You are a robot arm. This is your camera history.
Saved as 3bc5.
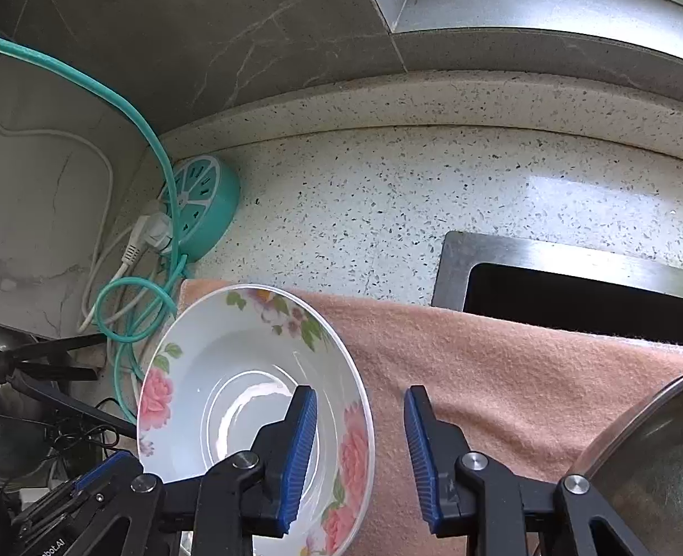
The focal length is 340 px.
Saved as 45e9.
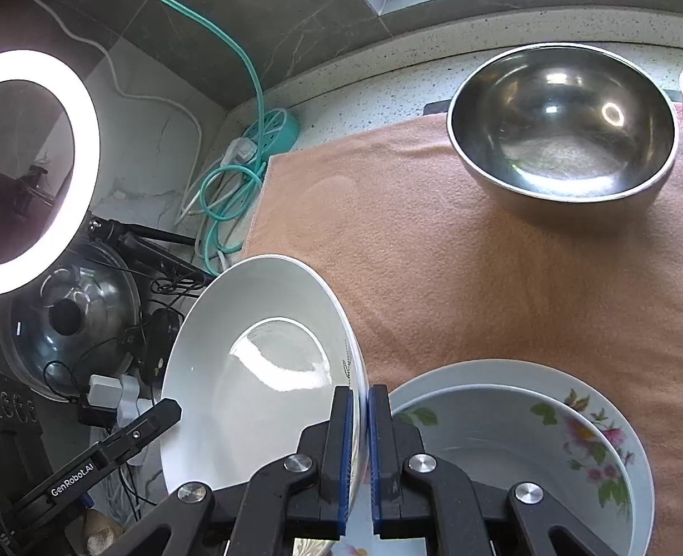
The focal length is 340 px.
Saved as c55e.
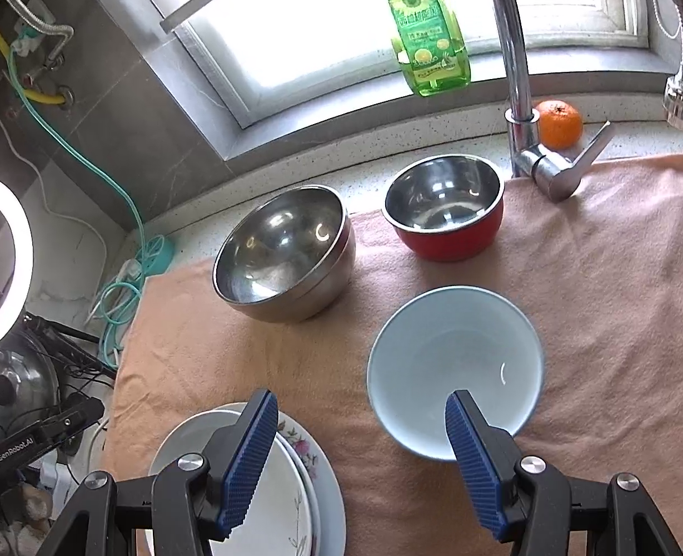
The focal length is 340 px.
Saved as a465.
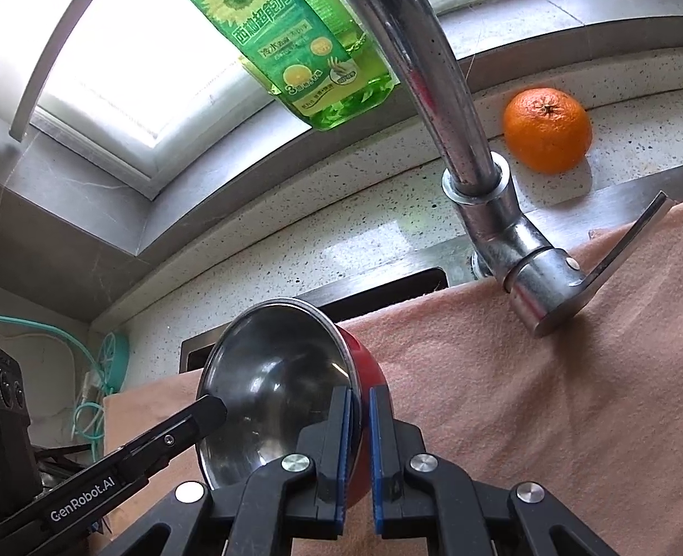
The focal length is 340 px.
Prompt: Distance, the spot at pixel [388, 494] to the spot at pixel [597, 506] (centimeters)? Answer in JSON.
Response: {"answer_cm": 14.4}

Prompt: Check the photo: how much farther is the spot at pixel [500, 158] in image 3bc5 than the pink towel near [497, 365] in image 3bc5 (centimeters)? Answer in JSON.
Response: {"answer_cm": 7.0}

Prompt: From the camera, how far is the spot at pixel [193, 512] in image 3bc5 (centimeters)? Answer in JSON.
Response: {"answer_cm": 6.0}

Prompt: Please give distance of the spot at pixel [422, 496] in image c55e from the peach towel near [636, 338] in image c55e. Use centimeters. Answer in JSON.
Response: {"answer_cm": 20.4}

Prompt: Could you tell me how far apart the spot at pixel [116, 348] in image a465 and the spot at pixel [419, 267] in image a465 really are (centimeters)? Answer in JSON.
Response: {"answer_cm": 54.6}

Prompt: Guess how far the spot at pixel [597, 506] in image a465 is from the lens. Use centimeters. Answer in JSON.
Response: {"answer_cm": 10.9}

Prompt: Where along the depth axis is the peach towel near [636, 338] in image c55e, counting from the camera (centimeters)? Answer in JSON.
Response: {"answer_cm": 19.0}

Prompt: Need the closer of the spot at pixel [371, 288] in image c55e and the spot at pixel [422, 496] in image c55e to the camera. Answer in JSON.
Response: {"answer": "spot at pixel [422, 496] in image c55e"}

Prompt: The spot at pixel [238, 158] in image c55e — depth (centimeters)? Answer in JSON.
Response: {"answer_cm": 52.6}

